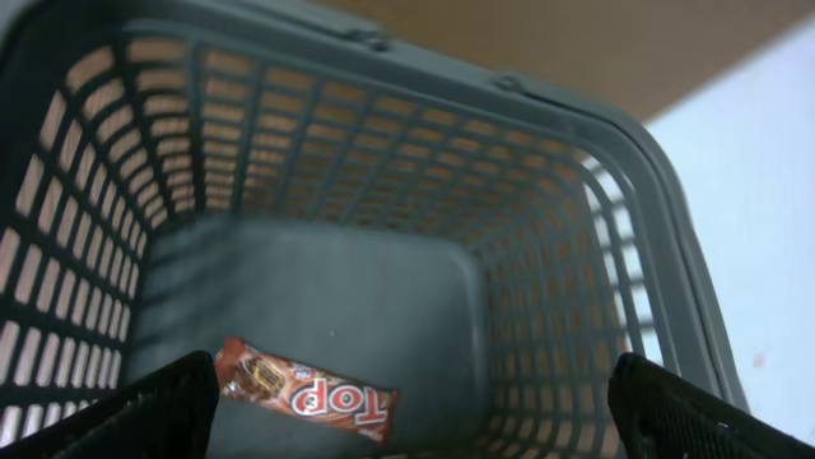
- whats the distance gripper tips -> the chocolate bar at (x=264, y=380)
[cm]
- 31.7 centimeters
